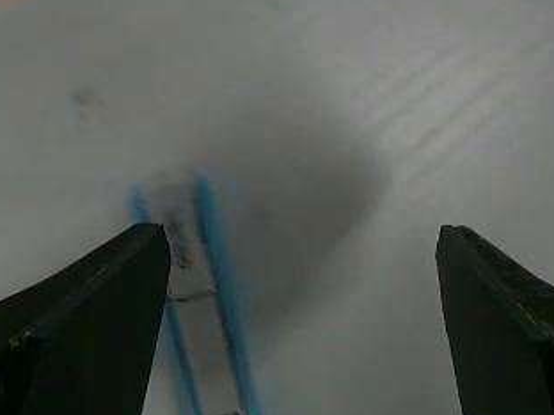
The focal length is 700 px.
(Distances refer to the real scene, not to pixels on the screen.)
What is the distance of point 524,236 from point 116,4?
4.57 inches

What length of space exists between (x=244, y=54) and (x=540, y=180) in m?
0.083

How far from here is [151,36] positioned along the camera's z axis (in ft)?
0.497

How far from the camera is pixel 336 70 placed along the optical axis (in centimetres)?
15.9

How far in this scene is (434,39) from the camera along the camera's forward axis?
160mm

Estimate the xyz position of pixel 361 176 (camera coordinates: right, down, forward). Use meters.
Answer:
(0.021, -0.008, 0.168)

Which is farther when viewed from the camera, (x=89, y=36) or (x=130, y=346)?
(x=89, y=36)

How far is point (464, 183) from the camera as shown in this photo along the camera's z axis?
172 millimetres

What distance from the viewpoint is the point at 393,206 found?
0.172 m

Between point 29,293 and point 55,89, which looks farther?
point 55,89

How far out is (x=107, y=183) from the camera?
0.160m

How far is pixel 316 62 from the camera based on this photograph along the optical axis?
158mm

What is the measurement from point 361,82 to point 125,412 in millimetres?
87

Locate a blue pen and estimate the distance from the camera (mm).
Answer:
(219, 412), 182 mm

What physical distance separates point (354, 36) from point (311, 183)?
0.119ft

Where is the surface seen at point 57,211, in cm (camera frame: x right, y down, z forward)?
(-4.9, 0.1, 16.1)

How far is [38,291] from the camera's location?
0.351 ft

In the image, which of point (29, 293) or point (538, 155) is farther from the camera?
point (538, 155)
